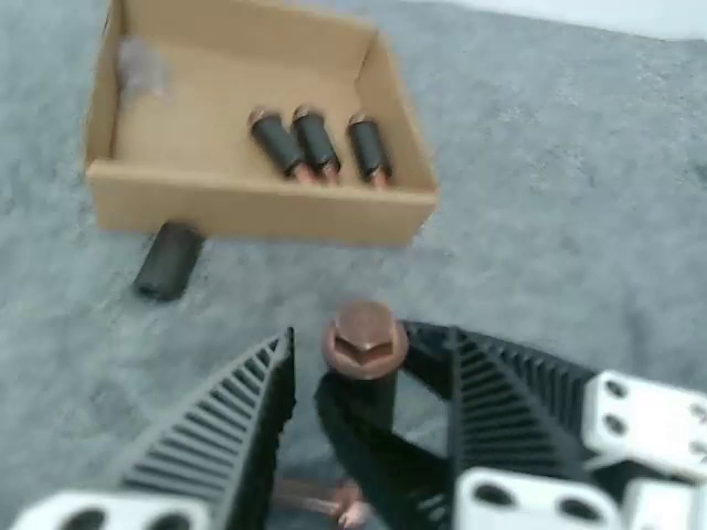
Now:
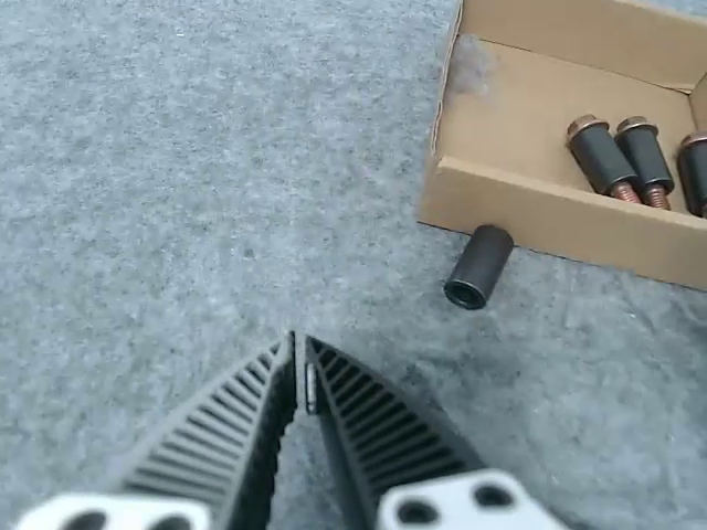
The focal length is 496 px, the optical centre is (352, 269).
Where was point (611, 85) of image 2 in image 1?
[291, 76]
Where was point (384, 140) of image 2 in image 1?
[58, 150]
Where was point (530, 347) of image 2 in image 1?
[228, 328]
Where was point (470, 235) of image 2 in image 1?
[155, 235]
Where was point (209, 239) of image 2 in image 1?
out of view
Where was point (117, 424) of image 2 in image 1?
out of view
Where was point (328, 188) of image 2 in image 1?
out of view
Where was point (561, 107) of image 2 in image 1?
[246, 100]
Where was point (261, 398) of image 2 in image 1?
on the gripper
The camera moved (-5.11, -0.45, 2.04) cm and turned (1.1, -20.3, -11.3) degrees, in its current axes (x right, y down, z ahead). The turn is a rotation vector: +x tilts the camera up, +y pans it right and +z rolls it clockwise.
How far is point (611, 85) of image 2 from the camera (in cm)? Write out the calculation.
Same point in image 1: (291, 76)
Lens distortion: small
Without the rotation = (291, 76) rotated by (-1.1, 20.3, 11.3) degrees = (508, 90)
Parallax in x = 508 − 611 = -103 px
Pixels from centre = 508 − 352 = 156 px
Depth = (focal length × move right − pixels from centre × move ahead) / parallax = (496 × (-5.11) − 156 × 2.04) / (-103) = (-2534.56 − 318.24) / (-103) = -2852.8 / (-103) = 27.7 cm
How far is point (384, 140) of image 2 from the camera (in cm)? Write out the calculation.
Same point in image 1: (58, 150)
Lens distortion: small
Without the rotation = (58, 150) rotated by (-1.1, 20.3, 11.3) degrees = (285, 141)
Parallax in x = 285 − 384 = -99 px
Pixels from centre = 285 − 352 = -67 px
Depth = (focal length × move right − pixels from centre × move ahead) / parallax = (496 × (-5.11) − (-67) × 2.04) / (-99) = (-2534.56 − (-136.68)) / (-99) = -2397.88 / (-99) = 24.2 cm
